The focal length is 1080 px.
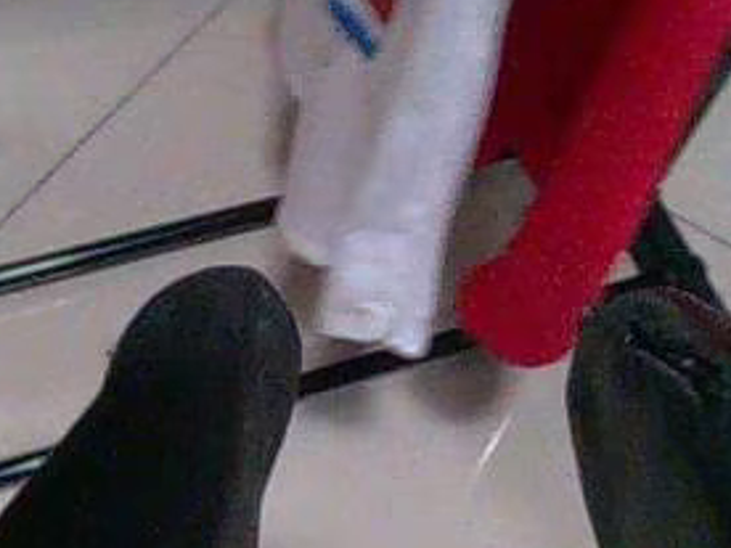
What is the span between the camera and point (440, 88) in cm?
46.3

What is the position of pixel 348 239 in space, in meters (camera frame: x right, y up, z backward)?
(-0.009, 0.017, -0.522)

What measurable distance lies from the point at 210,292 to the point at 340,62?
454 millimetres

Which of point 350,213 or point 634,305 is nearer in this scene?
point 634,305

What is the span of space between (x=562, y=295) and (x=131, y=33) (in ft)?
1.89

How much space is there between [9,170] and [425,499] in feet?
1.40

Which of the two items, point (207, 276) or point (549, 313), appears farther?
point (549, 313)

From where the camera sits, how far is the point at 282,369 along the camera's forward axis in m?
0.10

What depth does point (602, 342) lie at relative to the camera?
9.6 cm

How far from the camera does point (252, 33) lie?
95.7 centimetres

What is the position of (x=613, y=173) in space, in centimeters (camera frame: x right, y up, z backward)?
(10.1, 4.1, -44.3)

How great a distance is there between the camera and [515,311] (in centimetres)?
53.1

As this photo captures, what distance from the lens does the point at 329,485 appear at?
776 mm

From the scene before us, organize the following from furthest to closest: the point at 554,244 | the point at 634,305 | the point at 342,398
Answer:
the point at 342,398 → the point at 554,244 → the point at 634,305

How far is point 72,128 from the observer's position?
89.6 centimetres

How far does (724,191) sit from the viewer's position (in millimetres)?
923

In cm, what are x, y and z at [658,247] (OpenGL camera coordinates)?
(22.8, 2.1, -84.7)

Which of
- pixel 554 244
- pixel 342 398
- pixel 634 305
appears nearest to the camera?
pixel 634 305

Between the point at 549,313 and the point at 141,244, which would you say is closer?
the point at 549,313

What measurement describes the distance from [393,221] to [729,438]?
43.6 centimetres

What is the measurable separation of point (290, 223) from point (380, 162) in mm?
122

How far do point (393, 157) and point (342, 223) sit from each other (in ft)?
0.17

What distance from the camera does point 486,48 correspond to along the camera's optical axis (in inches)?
17.75
